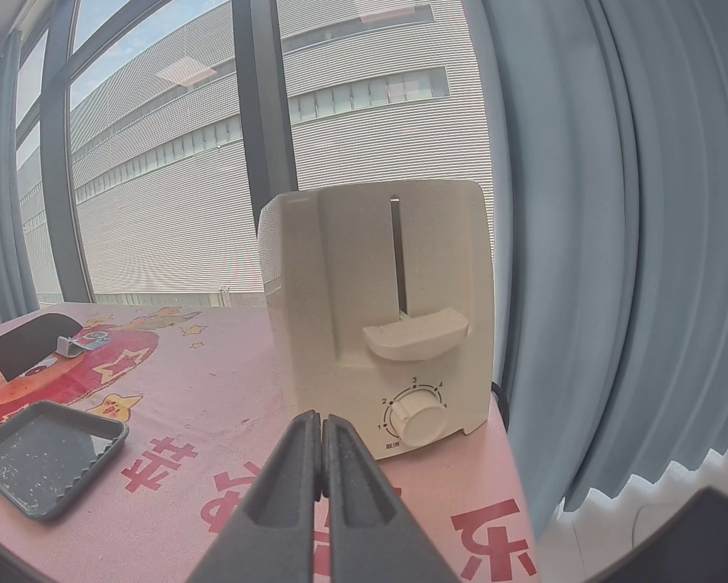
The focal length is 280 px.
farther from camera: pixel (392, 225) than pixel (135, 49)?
Nope

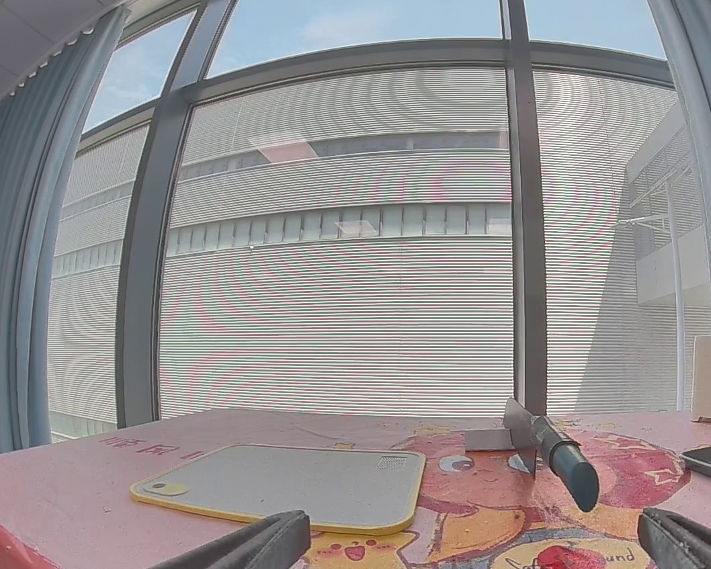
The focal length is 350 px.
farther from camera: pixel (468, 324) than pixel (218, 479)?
Yep

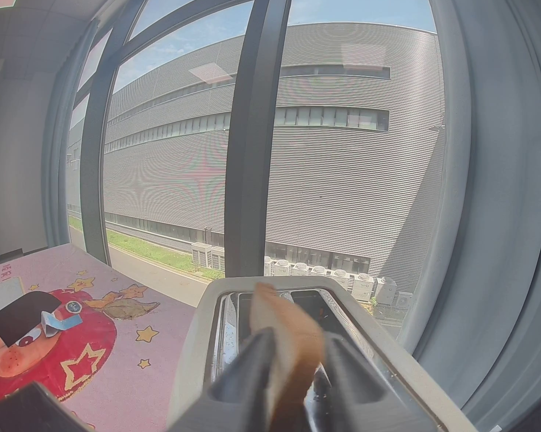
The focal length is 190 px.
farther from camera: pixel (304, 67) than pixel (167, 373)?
Yep

